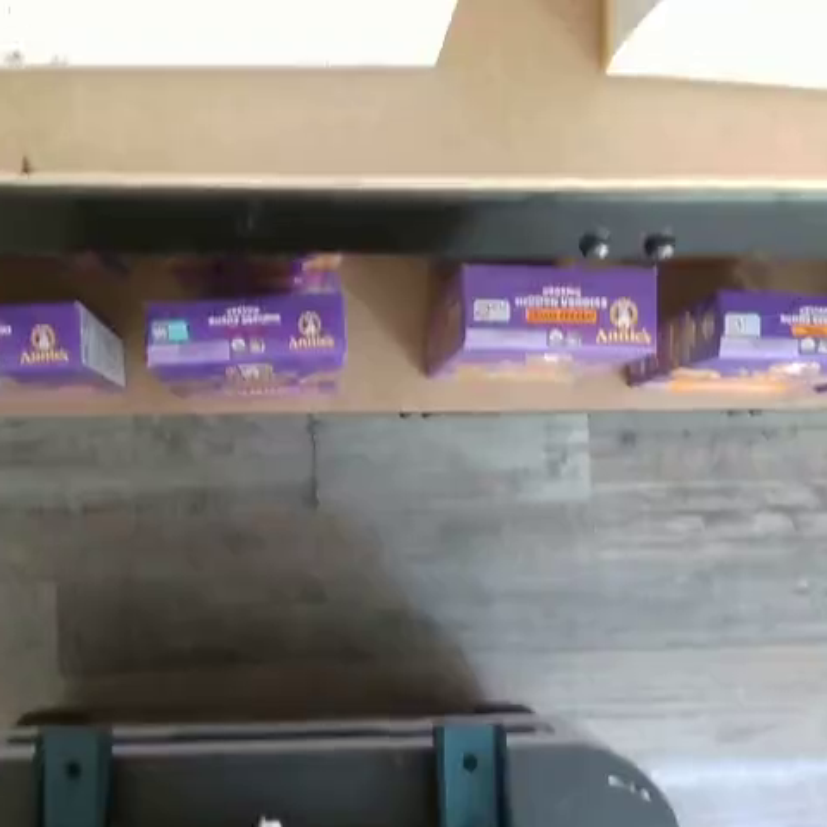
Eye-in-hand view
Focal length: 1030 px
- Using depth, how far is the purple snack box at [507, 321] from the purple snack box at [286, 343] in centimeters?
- ~15.5 centimetres
